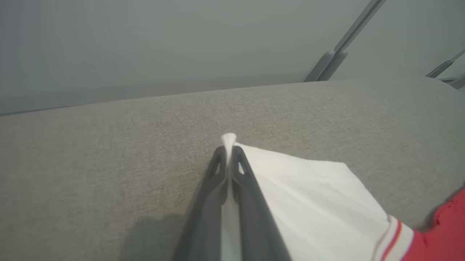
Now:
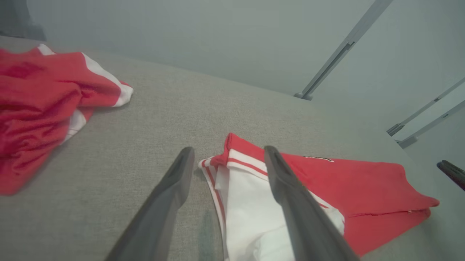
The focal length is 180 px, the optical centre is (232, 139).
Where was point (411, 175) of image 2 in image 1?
out of view
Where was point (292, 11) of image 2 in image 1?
out of view
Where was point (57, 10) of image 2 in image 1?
out of view
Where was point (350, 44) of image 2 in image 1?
out of view
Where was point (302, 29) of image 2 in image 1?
out of view
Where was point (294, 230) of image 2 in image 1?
on the gripper
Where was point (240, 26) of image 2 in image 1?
out of view
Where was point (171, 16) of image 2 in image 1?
out of view
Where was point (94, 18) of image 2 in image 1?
out of view
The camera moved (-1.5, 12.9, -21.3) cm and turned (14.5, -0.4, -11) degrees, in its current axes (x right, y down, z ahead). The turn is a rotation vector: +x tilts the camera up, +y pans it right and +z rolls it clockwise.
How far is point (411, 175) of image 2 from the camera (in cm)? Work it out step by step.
Same point in image 1: out of view, so can't triangulate
Depth by eye ~ 43.1 cm
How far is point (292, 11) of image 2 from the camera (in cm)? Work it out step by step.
Same point in image 1: out of view, so can't triangulate
Depth by eye ~ 55.2 cm
